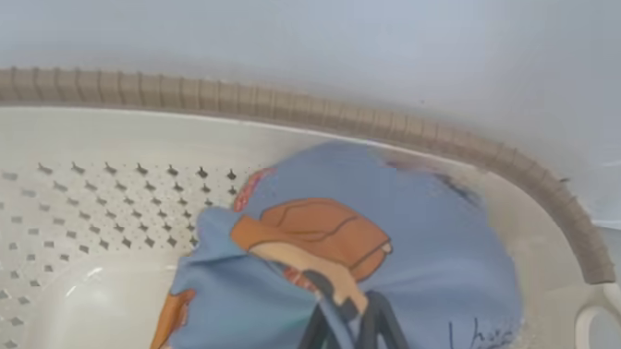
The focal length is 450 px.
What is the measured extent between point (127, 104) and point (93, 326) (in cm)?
16.2

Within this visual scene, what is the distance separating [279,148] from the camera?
0.200 meters

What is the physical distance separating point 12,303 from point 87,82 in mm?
156

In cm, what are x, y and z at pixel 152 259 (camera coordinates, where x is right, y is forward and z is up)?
(-9.8, 28.9, -5.3)

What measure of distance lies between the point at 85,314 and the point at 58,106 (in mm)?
154

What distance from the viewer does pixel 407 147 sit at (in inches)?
7.41

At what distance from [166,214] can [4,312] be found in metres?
0.102

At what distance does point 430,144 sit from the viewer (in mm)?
187

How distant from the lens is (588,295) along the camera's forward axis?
16.5cm

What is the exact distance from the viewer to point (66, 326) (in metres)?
0.273

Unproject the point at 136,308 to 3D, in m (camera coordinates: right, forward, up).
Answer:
(-0.105, 0.280, -0.082)

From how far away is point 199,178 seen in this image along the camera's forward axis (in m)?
0.225

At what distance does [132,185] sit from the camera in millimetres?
228

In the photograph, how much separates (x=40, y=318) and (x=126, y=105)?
0.543 ft

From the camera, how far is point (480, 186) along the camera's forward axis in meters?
0.190

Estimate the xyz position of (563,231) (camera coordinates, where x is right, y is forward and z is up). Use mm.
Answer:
(102, 174, -23)

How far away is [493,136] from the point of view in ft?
0.724
